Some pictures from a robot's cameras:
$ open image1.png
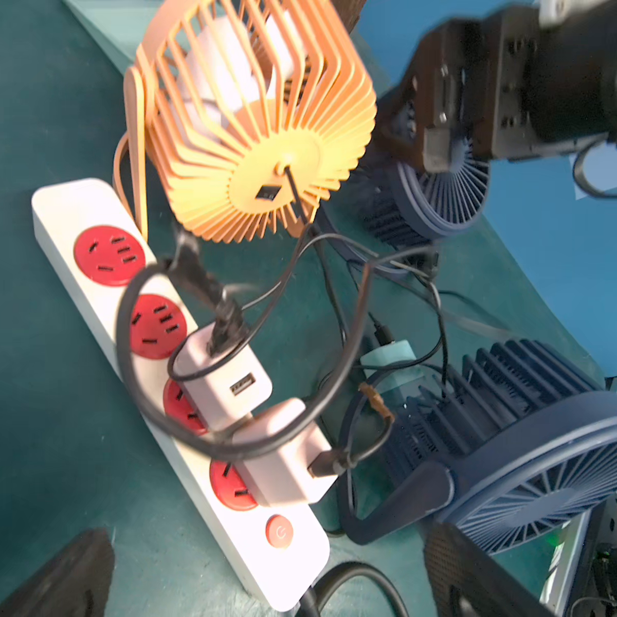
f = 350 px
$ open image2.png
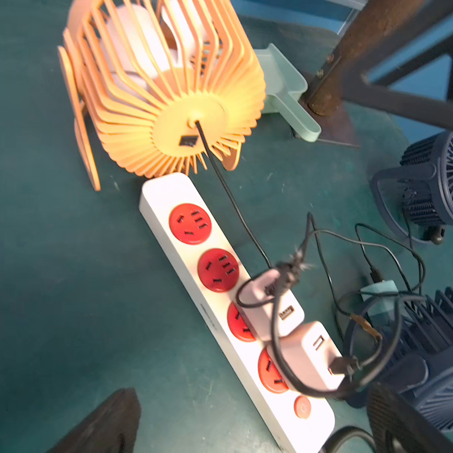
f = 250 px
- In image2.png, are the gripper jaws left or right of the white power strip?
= left
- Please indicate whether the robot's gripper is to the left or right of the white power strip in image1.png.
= right
